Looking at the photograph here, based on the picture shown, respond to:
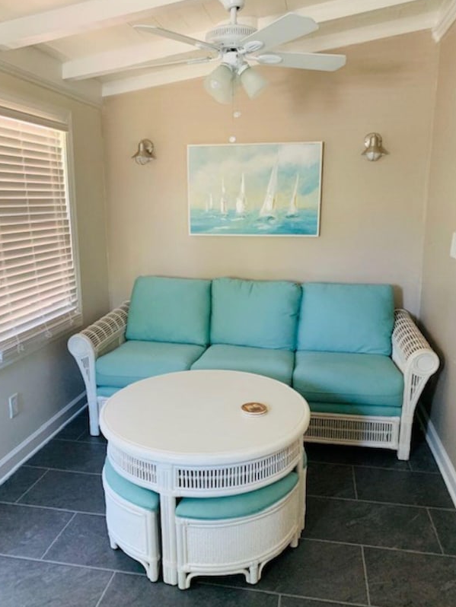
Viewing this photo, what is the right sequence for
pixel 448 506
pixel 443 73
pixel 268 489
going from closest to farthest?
pixel 268 489 → pixel 448 506 → pixel 443 73

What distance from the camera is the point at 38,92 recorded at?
2837mm

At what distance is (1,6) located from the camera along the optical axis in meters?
2.25

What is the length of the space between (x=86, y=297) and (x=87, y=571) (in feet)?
6.55

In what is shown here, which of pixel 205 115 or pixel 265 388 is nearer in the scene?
pixel 265 388

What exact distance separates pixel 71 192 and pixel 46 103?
0.58 m

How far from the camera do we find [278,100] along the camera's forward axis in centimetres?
340

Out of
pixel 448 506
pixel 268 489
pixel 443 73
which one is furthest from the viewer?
pixel 443 73

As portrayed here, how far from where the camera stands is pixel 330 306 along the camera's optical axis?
3.26m

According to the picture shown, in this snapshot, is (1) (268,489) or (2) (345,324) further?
(2) (345,324)

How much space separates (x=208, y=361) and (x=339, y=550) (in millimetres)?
1330

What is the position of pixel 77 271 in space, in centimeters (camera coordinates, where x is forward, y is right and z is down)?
(335, -107, -22)

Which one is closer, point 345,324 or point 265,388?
point 265,388

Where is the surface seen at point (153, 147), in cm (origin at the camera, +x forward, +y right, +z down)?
(363, -57, -120)

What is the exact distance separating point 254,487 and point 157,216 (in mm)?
2453

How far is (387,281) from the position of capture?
350cm

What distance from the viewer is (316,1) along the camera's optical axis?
8.66ft

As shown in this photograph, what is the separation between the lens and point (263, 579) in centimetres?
193

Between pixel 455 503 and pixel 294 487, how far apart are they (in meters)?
0.99

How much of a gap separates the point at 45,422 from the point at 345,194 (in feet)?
8.54

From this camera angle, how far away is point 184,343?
133 inches

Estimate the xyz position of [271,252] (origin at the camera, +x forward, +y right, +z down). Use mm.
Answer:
(3616, 332, -387)

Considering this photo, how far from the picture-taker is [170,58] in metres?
2.95
